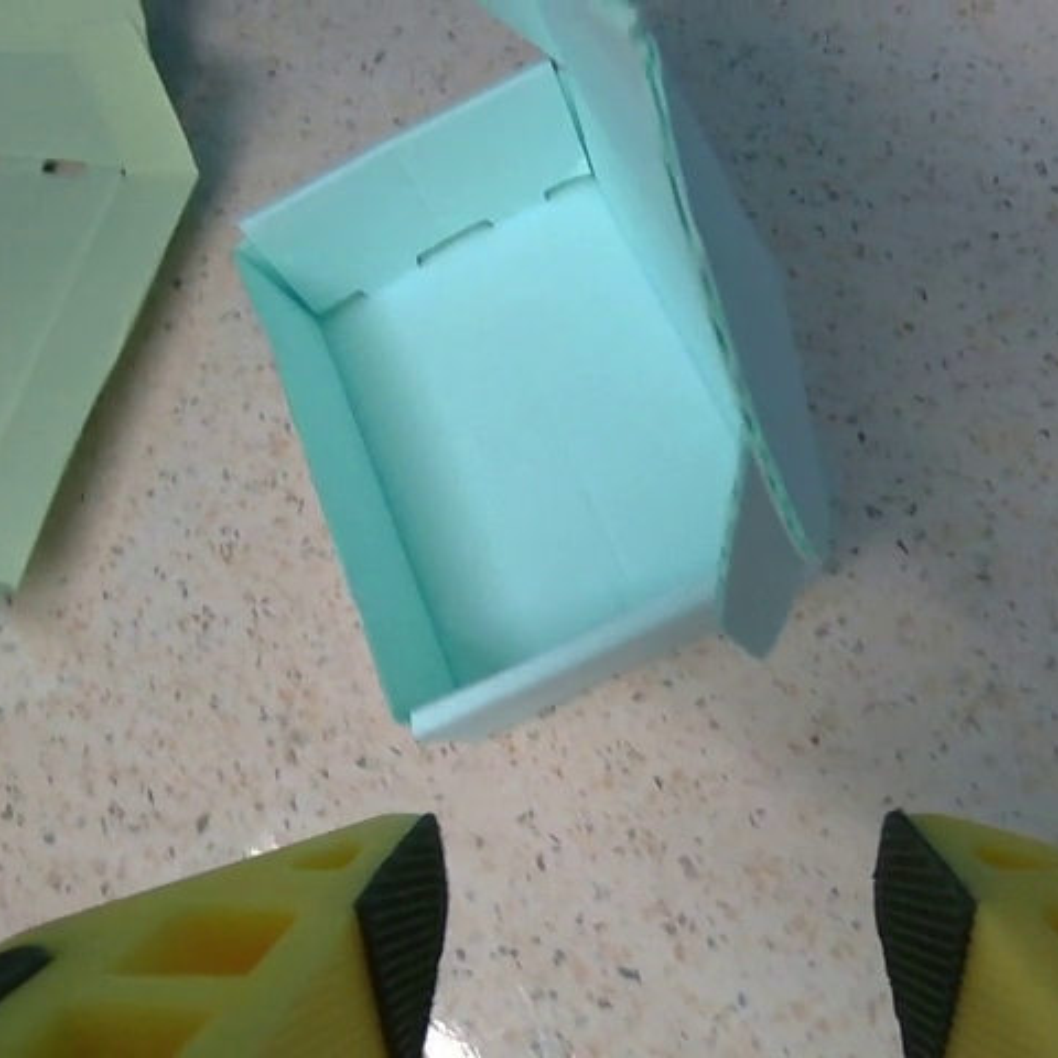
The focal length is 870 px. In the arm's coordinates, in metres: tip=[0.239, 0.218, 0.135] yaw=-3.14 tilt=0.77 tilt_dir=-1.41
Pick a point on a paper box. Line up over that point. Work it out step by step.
Paper box: at (65, 155)
Spot straight below the gripper: (742, 827)
Error right in the image ≈ -0.234 m
Error up in the image ≈ 0.230 m
Image right, in the arm's axes = (cos(yaw), sin(yaw)) = (cos(-3.14), sin(-3.14)) = (-1.000, -0.002)
Image up, in the arm's axes = (-sin(yaw), cos(yaw)) = (0.002, -1.000)
Move = error right * image right + error up * image up = -0.234 * (-1.000, -0.002) + 0.230 * (0.002, -1.000) = (0.234, -0.230) m
Target = tip + move = (0.239, 0.218) + (0.234, -0.230) = (0.473, -0.012) m
Distance to move = sqrt(0.234^2 + (-0.230)^2) = 0.328 m
Lined up before the move (within 0.02 m)? 0.328 >= 0.02, so no
